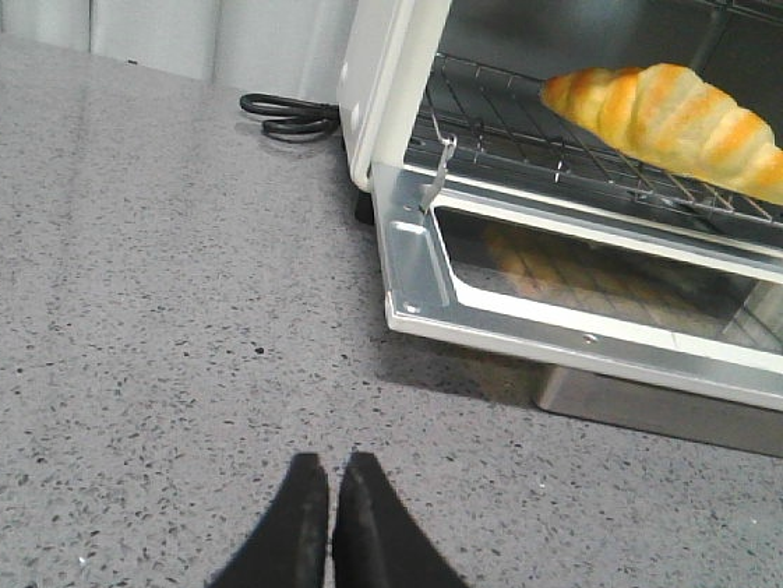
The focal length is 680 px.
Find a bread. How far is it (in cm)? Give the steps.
Pixel: (660, 115)
Edge pixels: (655, 164), (690, 70)
Span in pixels = sqrt((690 - 655)^2 + (164 - 70)^2) = 100 px
Real span ≈ 5.6 cm
Depth = focal length * real span / span in pixels = 680 * 5.6 / 100 = 38.1 cm
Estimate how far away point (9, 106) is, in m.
0.449
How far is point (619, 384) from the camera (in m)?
0.277
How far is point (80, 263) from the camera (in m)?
0.303
